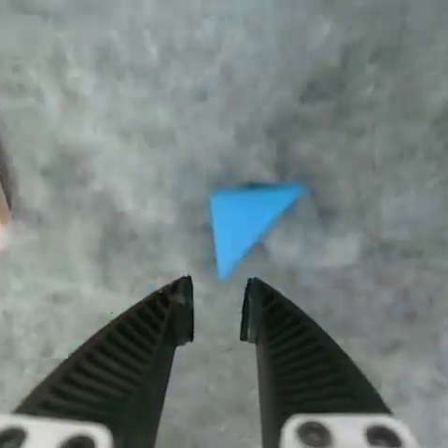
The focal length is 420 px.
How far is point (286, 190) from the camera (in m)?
0.156
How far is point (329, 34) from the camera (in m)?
0.146
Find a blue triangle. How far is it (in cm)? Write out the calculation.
Pixel: (247, 219)
Endpoints: (217, 189), (263, 233)
Span in the image = sqrt((263 - 217)^2 + (233 - 189)^2) = 64 px
Actual span: about 2.4 cm
Depth = focal length * actual span / span in the image = 420 * 2.4 / 64 = 15.8 cm
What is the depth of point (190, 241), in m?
0.173
